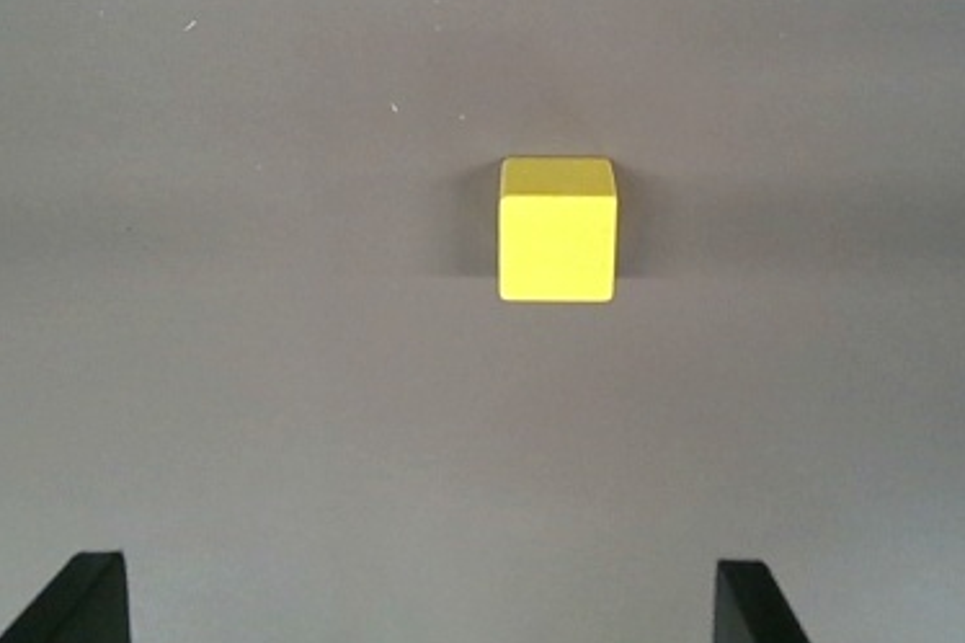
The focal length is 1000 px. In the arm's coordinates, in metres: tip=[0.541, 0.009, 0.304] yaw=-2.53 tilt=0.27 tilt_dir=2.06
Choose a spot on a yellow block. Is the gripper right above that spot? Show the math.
Yellow block: at (556, 218)
Going straight down, the gripper lands at: (487, 95)
Error right in the image ≈ 0.029 m
Error up in the image ≈ -0.039 m
Image right, in the arm's axes = (cos(yaw), sin(yaw)) = (cos(-2.53), sin(-2.53)) = (-0.819, -0.574)
Image up, in the arm's axes = (-sin(yaw), cos(yaw)) = (0.574, -0.819)
Move = error right × image right + error up × image up = 0.029 × (-0.819, -0.574) + (-0.039) × (0.574, -0.819) = (-0.046, 0.015) m
New position = tip + move = (0.541, 0.009) + (-0.046, 0.015) = (0.495, 0.024) m
Length of the move = √((-0.046)² + 0.015²) = 0.048 m
Lined up (within 0.02 m)? 0.048 ≥ 0.02, so no
